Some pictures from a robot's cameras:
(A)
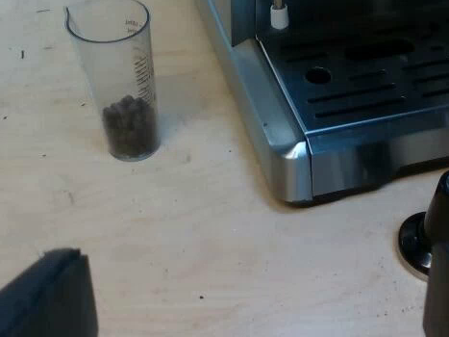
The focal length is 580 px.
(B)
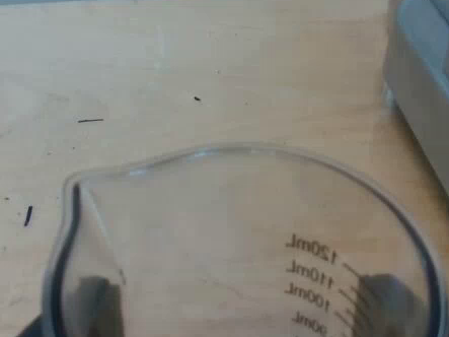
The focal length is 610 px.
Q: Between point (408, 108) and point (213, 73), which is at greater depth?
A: point (213, 73)
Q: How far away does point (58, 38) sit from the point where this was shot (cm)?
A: 37.5
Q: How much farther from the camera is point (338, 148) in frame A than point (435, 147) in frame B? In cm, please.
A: 13.4
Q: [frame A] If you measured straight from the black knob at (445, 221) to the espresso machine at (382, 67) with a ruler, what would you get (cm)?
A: 13.3
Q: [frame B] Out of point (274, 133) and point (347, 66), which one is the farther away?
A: point (347, 66)
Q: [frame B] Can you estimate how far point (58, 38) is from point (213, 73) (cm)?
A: 10.4
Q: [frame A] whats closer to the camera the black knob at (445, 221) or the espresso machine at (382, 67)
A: black knob
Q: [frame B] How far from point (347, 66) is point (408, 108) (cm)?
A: 8.0
